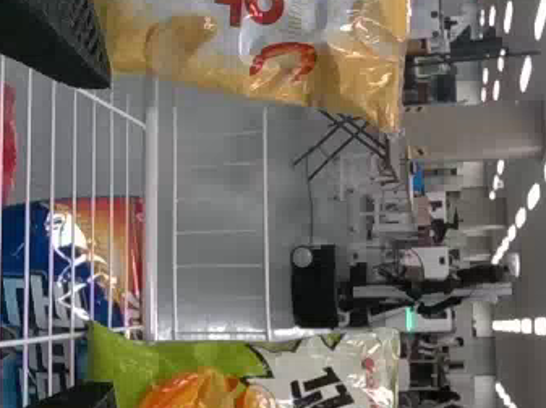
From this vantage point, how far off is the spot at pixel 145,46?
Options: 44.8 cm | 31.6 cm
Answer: 44.8 cm
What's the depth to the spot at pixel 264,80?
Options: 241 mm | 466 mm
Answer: 466 mm
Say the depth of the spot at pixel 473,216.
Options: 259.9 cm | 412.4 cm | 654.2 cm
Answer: 654.2 cm
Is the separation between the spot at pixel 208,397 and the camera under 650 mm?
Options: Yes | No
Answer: Yes
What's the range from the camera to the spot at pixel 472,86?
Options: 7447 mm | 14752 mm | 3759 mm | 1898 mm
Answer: 7447 mm
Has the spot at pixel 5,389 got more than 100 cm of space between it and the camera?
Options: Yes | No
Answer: No
